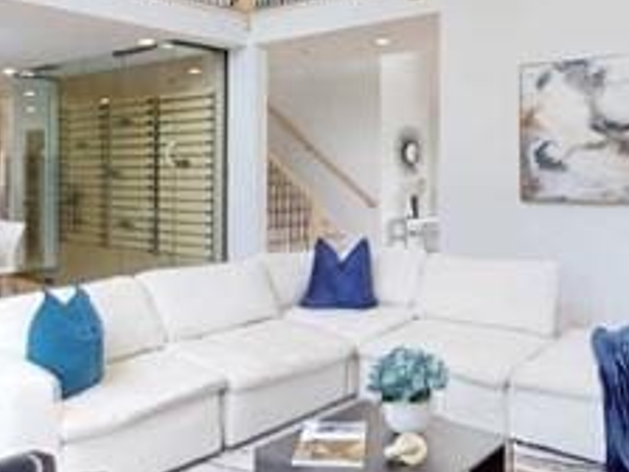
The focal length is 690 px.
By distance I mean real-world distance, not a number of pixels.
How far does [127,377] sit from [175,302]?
0.70m

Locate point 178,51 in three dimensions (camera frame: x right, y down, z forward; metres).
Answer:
(-1.42, -1.96, 7.10)

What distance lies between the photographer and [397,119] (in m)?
9.25

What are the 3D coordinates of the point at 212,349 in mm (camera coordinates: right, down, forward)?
(-528, 575, 3687)

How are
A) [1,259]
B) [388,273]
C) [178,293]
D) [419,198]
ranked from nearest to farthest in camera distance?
1. [178,293]
2. [388,273]
3. [1,259]
4. [419,198]

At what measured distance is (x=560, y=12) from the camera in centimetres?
469

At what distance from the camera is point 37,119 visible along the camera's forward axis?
341 inches

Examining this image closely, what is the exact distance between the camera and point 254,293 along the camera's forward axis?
14.2 feet

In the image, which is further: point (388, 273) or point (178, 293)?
point (388, 273)

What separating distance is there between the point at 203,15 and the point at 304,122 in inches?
160

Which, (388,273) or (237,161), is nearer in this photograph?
(388,273)

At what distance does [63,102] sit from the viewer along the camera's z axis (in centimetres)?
843

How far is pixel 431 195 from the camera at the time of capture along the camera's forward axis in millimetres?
9550

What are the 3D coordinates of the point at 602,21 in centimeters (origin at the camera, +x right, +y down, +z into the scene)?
(197, -148, 449)

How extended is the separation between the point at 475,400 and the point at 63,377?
1.97m

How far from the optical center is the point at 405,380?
265 centimetres

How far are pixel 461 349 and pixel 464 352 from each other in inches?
1.8

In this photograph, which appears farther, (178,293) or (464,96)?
(464,96)

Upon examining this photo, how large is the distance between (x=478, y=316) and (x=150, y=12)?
12.5 feet

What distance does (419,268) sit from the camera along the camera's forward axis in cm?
459

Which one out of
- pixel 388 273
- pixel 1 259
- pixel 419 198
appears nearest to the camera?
pixel 388 273

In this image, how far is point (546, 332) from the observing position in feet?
13.0

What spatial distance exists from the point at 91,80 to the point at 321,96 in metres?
3.52
